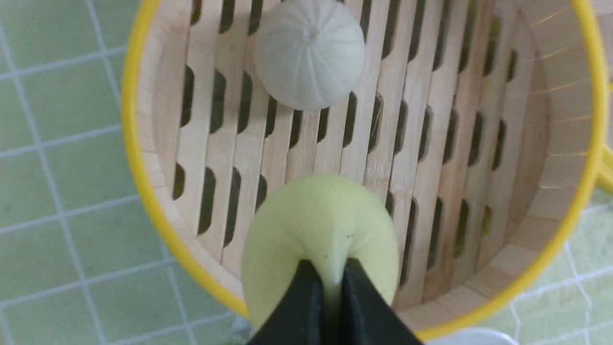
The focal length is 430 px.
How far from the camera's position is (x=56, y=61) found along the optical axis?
8.80 inches

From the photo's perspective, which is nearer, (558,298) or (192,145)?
(192,145)

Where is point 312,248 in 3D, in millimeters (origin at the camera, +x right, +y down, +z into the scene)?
(1, 17, 105)

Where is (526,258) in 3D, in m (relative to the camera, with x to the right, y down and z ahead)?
(0.103, 0.038, 0.207)

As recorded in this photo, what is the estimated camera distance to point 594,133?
0.663 feet

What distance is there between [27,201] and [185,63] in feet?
0.369

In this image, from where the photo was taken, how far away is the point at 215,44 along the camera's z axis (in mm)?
210

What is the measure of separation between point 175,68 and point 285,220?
5.07 inches

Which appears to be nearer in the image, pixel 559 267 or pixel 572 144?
pixel 572 144

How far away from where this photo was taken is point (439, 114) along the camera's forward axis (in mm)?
226

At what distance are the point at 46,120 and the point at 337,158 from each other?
152 mm

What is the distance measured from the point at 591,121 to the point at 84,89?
0.824ft

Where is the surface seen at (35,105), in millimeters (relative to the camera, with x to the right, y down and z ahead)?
(-141, -37, 224)

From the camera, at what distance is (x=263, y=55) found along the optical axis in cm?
18.2

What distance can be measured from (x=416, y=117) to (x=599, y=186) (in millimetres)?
141

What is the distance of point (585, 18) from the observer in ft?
0.637

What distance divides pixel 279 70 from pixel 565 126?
14.4 cm

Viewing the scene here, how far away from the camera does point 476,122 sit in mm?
232

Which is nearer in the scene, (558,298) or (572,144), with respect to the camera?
(572,144)

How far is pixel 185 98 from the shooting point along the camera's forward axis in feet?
0.692

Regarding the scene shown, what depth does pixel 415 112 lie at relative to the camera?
8.77 inches
